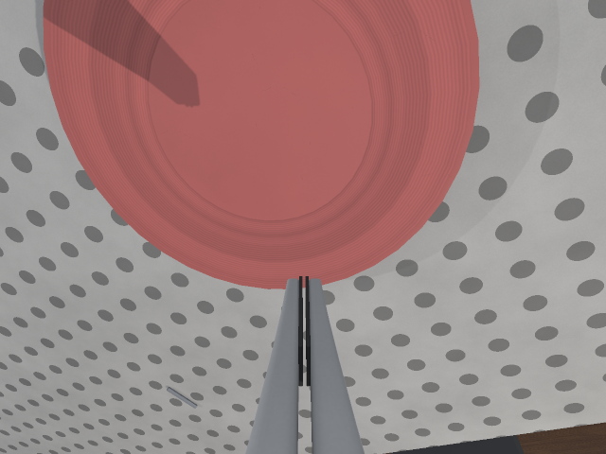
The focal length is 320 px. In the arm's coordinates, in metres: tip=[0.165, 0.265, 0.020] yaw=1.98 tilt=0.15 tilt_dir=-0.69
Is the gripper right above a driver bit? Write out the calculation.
Driver bit: pixel (182, 397)
Going straight down, the gripper lands at: (324, 189)
Offset right in the picture ≈ -0.142 m
Offset up in the picture ≈ -0.244 m
Picture right, in the arm's axes = (cos(yaw), sin(yaw)) = (cos(1.98), sin(1.98)) = (-0.398, 0.917)
Picture up, in the arm's axes = (-sin(yaw), cos(yaw)) = (-0.917, -0.398)
Move = offset right · picture right + offset up · picture up = -0.142 · (-0.398, 0.917) + (-0.244) · (-0.917, -0.398) = (0.280, -0.033) m
New position = tip + move = (0.165, 0.265) + (0.280, -0.033) = (0.445, 0.232) m
Distance to move = √(0.280² + (-0.033)²) = 0.282 m
Lined up (within 0.02 m)? 0.282 ≥ 0.02, so no
